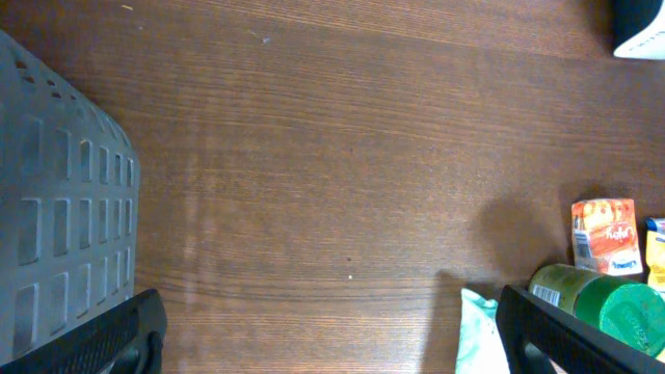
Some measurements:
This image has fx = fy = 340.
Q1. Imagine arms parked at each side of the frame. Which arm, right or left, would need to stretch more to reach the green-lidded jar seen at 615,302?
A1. left

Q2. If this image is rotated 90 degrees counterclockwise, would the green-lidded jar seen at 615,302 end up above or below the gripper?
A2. above

